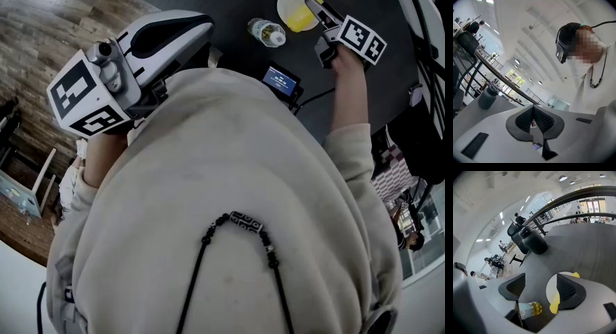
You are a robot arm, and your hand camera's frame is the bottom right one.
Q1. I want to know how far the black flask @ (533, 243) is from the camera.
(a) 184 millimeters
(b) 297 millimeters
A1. b

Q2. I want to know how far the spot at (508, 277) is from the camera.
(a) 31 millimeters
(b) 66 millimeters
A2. b

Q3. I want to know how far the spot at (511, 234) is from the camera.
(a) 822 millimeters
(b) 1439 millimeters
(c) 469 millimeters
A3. a

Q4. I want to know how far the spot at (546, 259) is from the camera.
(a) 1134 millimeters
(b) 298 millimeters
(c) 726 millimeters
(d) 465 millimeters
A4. b

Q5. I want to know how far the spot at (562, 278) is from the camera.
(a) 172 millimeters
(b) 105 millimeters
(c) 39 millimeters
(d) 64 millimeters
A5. d

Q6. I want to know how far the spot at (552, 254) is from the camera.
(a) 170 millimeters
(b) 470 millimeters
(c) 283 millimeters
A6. c

